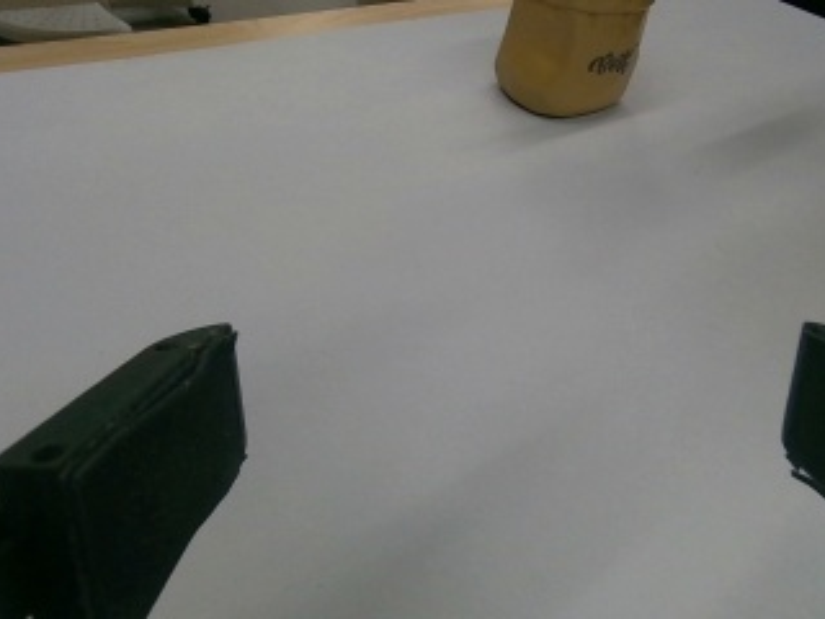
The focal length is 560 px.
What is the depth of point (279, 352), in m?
0.190
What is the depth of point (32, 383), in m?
0.172
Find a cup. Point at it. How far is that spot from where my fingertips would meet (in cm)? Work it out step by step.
Where the fingertips would meet: at (502, 346), depth: about 11.4 cm
Cup: at (568, 52), depth: about 30.5 cm
Ahead = object depth - fingertip depth = 30.5 - 11.4 = 19.1 cm
Right of the fingertips: about 5.3 cm
Down from the fingertips: about -14.8 cm
Straight-line distance = sqrt(ahead^2 + right^2 + down^2) = sqrt(19.1^2 + 5.3^2 + (-14.8)^2) = 24.7 cm
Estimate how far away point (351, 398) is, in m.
0.180
